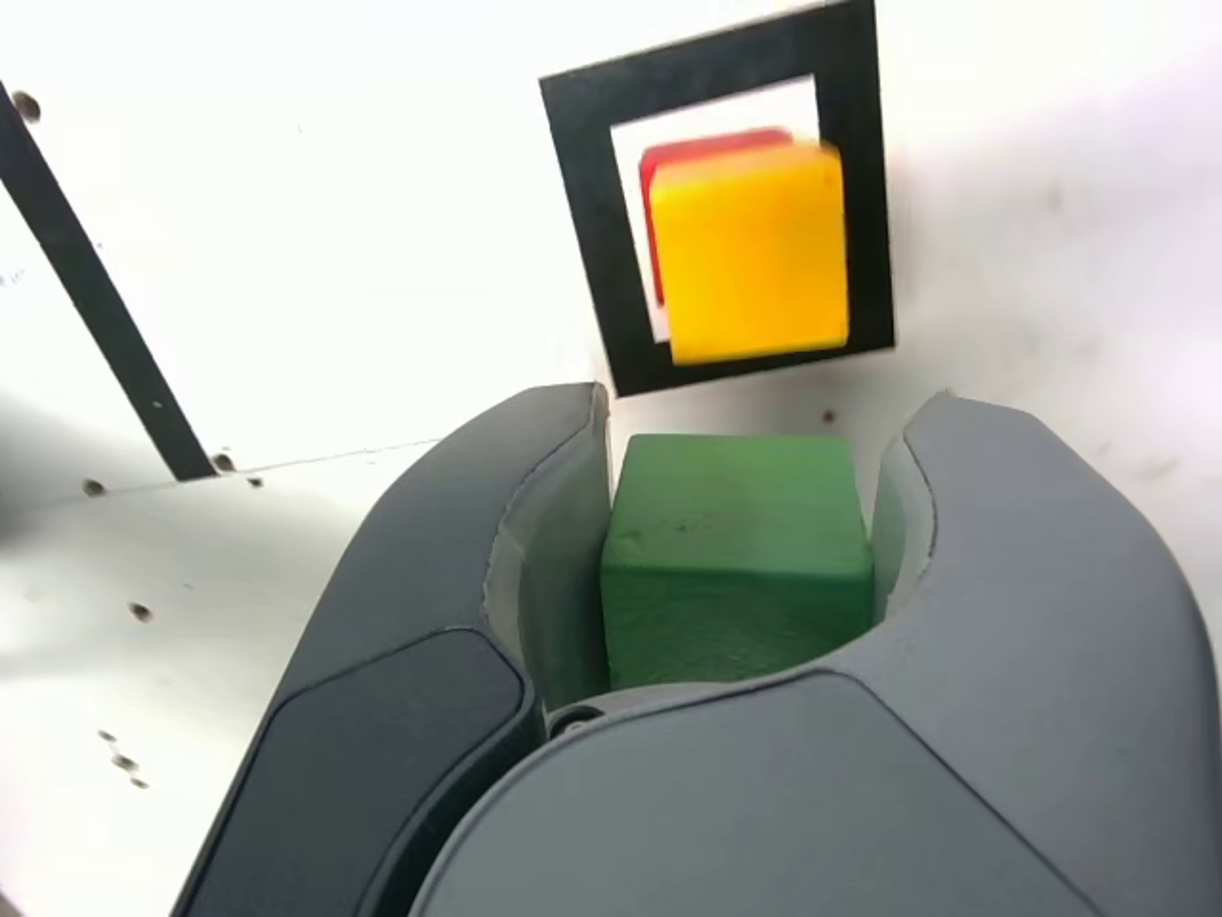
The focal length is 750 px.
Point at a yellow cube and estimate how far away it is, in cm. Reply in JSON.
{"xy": [749, 224], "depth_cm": 15.7}
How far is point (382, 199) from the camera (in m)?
0.245
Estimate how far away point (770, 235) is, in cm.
15.8
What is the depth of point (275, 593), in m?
0.333
